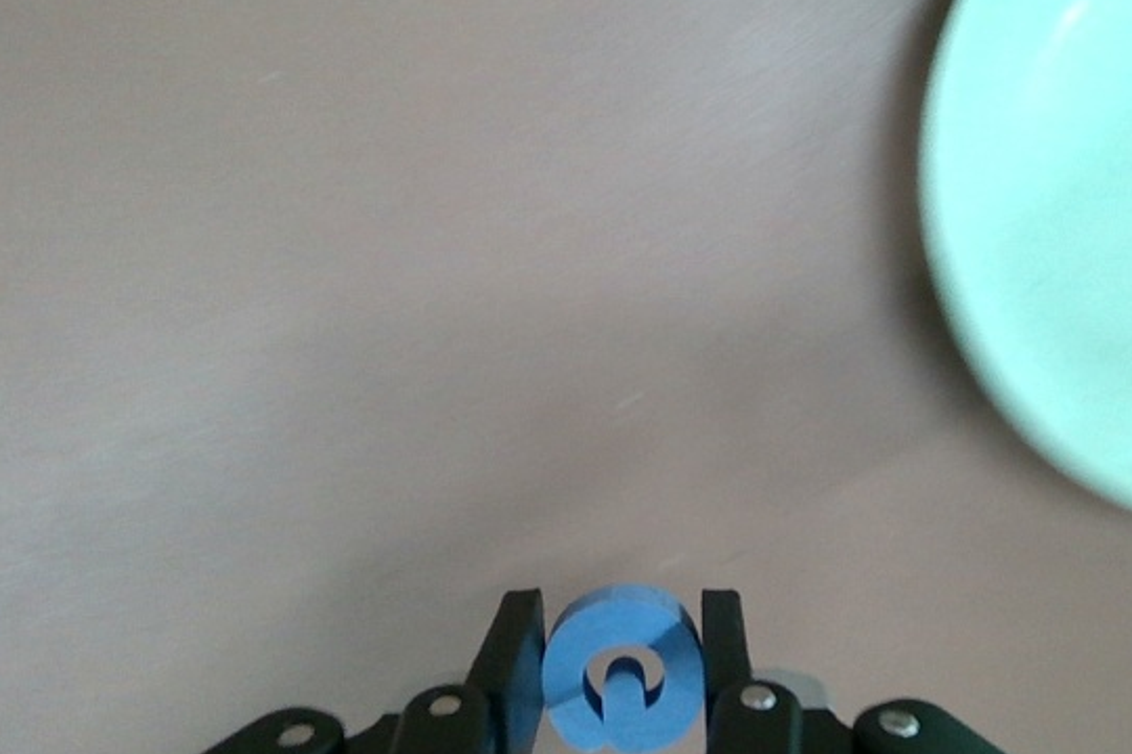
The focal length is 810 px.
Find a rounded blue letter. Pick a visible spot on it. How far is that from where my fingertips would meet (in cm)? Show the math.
Where the fingertips would meet: pixel (620, 633), depth ≈ 16.4 cm
Rounded blue letter: pixel (619, 675), depth ≈ 14.8 cm
Ahead = object depth − fingertip depth = 14.8 − 16.4 = -1.6 cm
Right of the fingertips ≈ 0.1 cm
Down from the fingertips ≈ 0.2 cm
Total distance = √(ahead² + right² + down²) = √((-1.6)² + 0.1² + 0.2²) = 1.6 cm
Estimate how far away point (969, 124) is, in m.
0.214
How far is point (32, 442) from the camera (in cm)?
22.2
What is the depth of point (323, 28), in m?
0.213
